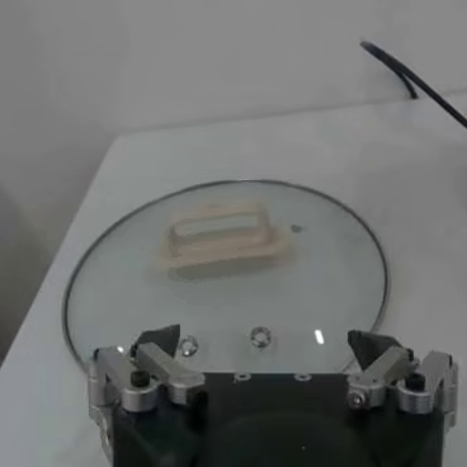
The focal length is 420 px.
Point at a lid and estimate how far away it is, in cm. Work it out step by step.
Pixel: (245, 262)
Edges: (72, 276), (386, 276)
Size in pixels = 386 - 72 = 314 px
True size ~ 27.8 cm
Distance from the camera = focal length * true size / size in pixels = 420 * 27.8 / 314 = 37.2 cm
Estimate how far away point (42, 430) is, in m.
0.28
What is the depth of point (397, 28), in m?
0.55
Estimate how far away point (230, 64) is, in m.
0.57
